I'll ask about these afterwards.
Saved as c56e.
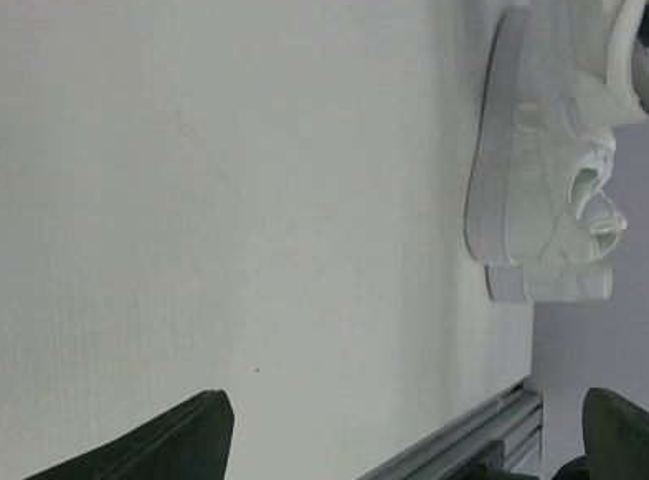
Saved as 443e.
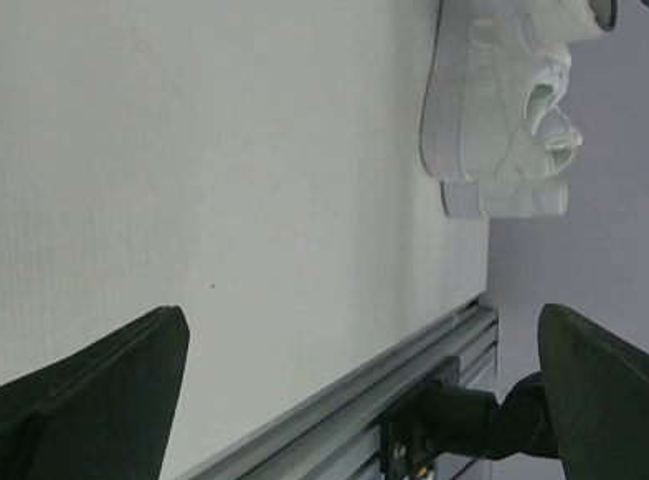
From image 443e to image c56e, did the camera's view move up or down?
up
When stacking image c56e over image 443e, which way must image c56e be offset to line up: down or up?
up
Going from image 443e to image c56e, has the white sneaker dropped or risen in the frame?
dropped
